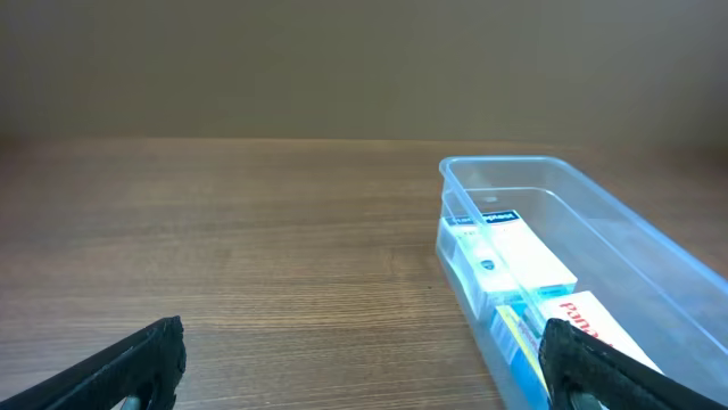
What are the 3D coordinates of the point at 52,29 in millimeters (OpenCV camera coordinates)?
(-416, -235, 487)

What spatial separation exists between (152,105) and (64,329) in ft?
1.249

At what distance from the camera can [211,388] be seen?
0.252 meters

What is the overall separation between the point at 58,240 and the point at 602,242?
0.521 metres

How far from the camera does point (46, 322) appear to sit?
287mm

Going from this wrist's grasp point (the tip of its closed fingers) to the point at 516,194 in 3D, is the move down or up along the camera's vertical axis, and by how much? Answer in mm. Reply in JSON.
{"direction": "up", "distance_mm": 46}

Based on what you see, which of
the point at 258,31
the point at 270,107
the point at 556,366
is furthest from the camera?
the point at 270,107

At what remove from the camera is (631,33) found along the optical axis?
0.563 m

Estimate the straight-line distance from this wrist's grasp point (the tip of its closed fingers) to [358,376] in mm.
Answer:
194

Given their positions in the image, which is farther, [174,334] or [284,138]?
[284,138]

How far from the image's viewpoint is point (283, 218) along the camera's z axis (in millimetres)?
425

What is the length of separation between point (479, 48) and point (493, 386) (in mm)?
475

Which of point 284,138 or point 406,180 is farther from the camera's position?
point 284,138

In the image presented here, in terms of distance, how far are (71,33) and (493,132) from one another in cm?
64.5

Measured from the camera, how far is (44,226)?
385mm

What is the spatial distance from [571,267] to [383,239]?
0.617 feet

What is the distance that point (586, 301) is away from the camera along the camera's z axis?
251 millimetres

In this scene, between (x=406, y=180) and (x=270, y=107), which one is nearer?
(x=406, y=180)

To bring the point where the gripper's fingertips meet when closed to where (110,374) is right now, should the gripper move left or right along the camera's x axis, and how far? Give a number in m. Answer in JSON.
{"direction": "left", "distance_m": 0.047}

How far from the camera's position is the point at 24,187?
44.4 centimetres

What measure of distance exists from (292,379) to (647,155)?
71.2 cm

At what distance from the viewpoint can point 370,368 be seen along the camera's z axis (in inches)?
10.73

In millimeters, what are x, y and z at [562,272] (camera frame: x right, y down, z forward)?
(164, 55, 305)

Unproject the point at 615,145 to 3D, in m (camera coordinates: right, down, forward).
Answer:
(0.465, -0.113, 0.679)

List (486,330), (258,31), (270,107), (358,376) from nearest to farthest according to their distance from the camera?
(358,376) → (486,330) → (258,31) → (270,107)

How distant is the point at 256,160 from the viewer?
54.1 cm

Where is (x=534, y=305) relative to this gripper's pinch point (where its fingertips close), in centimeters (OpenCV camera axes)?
(10.0, 2.5, 12.1)
